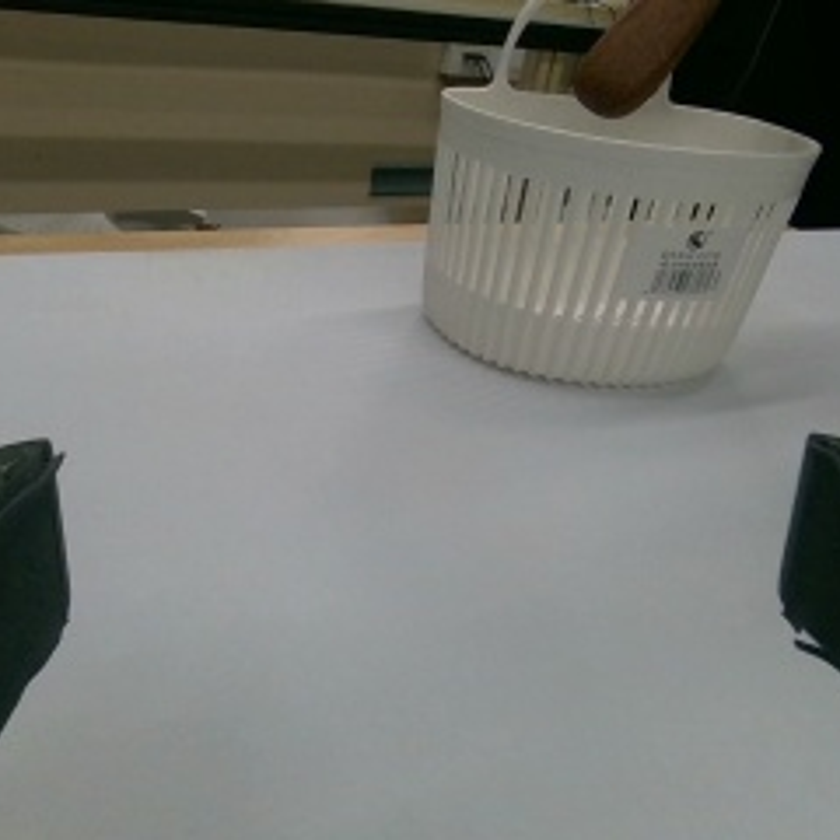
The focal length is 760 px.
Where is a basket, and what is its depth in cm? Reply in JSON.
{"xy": [607, 218], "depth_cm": 28.0}
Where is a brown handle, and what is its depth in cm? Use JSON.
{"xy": [635, 57], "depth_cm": 27.8}
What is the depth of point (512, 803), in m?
0.157
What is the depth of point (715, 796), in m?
0.163
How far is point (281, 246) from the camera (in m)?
0.450
